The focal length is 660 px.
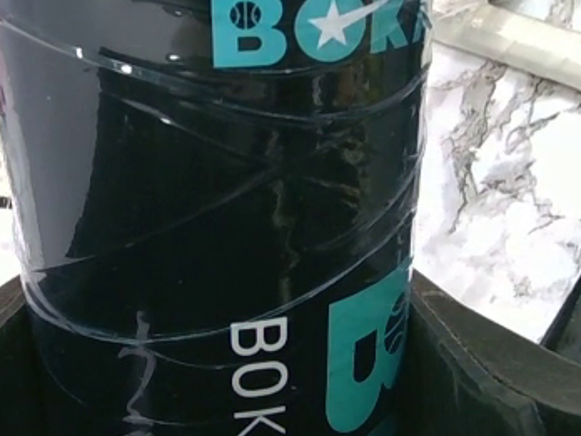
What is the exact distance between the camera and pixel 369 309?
0.10 meters

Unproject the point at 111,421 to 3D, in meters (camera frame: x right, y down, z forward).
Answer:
(-0.011, 0.013, 0.041)

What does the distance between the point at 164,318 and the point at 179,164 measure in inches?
0.83

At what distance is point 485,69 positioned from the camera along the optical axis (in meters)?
0.35

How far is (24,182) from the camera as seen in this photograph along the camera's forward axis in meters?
0.09

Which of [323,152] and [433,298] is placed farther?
[433,298]

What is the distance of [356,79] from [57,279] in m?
0.05

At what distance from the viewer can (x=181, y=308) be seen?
0.277 ft

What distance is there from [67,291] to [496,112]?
0.29 metres

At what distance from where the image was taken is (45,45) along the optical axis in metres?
0.08

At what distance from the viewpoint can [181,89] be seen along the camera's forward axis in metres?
0.07

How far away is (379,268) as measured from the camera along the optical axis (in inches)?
3.73

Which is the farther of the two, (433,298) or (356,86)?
(433,298)

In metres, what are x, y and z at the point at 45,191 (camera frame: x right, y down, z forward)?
(-0.032, -0.004, 0.085)

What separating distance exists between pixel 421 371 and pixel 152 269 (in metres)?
0.05

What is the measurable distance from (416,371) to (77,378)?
53mm

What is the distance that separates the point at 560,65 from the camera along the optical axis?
32.6 cm

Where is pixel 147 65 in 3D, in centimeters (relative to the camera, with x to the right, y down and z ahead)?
(-1.6, -1.7, 7.4)

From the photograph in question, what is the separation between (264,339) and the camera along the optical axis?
3.56 inches
